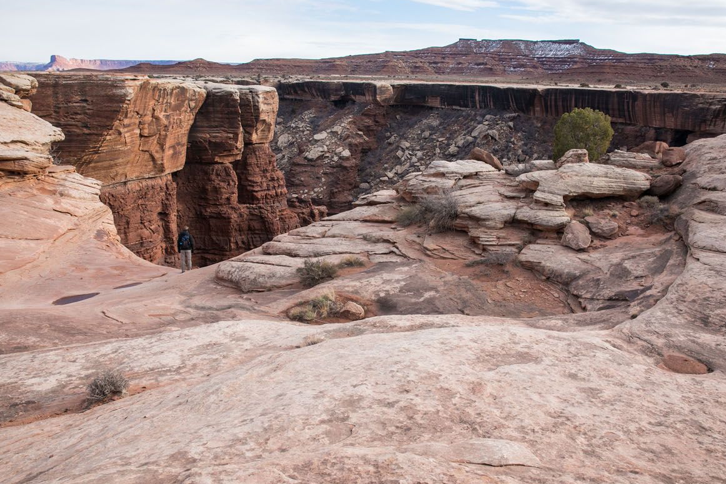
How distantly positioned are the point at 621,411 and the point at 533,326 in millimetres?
2491

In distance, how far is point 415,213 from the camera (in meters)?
12.9

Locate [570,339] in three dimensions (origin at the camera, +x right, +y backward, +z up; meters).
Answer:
(1.98, -5.07, -0.93)

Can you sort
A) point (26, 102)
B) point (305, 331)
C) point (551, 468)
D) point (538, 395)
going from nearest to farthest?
point (551, 468) → point (538, 395) → point (305, 331) → point (26, 102)

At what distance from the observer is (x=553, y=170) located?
1254 cm

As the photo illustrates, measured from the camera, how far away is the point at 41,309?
289 inches

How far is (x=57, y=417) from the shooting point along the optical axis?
14.9 ft

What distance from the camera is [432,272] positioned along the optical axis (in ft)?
33.5

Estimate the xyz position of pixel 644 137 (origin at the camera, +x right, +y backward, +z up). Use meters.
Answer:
(14.43, -27.17, 5.38)

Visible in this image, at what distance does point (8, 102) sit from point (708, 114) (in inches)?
1037

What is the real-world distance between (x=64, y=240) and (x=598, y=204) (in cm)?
1153

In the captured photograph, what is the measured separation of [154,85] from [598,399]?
1706 centimetres

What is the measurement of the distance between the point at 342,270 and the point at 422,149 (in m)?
27.7

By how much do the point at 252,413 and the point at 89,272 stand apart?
26.7ft

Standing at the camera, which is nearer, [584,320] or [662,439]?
[662,439]

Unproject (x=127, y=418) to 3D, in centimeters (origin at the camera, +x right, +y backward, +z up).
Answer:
(-177, -408, -133)

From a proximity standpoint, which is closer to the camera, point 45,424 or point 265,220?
point 45,424

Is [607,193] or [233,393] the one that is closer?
[233,393]

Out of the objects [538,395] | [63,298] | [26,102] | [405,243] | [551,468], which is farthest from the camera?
[26,102]

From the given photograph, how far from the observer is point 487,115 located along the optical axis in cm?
3565

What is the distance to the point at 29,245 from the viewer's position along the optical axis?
10.4 m

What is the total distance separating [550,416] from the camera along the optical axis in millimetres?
3654

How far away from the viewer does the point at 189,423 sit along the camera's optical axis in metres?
3.74
